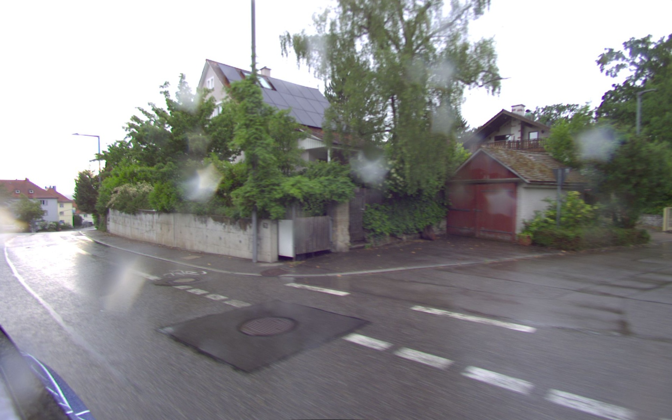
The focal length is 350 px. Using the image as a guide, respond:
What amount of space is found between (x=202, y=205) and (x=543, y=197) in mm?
13032

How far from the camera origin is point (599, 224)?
1320 cm

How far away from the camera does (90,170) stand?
32452mm

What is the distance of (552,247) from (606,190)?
6042 millimetres

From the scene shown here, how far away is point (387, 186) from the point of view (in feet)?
39.4

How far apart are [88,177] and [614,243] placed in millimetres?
36339

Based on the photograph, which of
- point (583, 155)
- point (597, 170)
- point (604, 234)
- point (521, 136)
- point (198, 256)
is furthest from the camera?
point (521, 136)

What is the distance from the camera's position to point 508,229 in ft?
44.0

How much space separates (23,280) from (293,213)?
6.44 m

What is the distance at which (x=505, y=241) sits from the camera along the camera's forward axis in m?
13.5

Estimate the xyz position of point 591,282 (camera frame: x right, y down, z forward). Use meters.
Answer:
(5.05, 1.39, 6.77)

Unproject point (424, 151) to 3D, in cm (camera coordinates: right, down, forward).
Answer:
(294, -177, 1104)

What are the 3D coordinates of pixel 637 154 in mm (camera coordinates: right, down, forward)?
(11130, -1903, 12681)

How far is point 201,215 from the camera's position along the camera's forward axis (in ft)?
41.5

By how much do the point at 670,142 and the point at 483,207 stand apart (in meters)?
6.78

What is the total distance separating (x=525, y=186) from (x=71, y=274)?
1473 cm

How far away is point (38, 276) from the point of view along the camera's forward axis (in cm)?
854

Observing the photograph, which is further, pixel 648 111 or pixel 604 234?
pixel 648 111

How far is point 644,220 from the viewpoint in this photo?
1406cm

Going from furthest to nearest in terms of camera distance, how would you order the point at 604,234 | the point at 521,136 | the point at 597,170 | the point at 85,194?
the point at 521,136 → the point at 85,194 → the point at 597,170 → the point at 604,234

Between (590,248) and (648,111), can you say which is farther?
(648,111)

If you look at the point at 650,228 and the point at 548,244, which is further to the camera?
the point at 650,228

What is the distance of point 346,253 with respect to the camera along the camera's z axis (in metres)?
10.5
